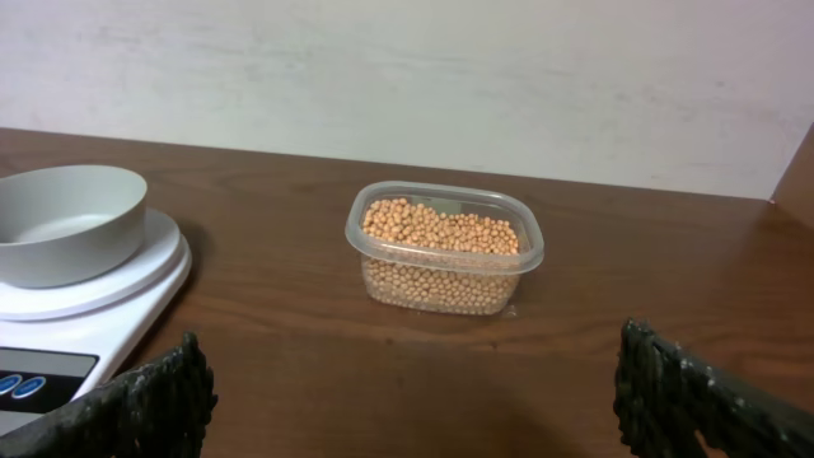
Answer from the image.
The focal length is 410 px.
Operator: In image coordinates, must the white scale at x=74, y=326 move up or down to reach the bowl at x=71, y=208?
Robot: up
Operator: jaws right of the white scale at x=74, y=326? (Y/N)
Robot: Y
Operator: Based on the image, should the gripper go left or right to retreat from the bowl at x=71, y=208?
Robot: right
